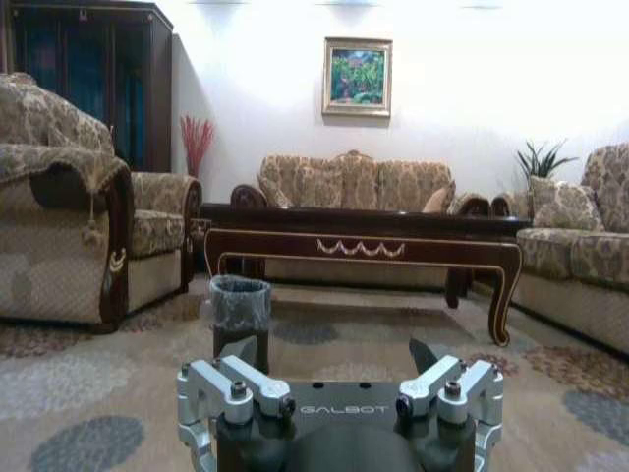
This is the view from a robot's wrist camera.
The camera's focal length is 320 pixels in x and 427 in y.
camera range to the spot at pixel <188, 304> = 2.05 metres
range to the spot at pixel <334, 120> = 3.58 metres
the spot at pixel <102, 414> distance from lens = 0.94 metres
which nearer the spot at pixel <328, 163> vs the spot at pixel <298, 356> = the spot at pixel <298, 356>
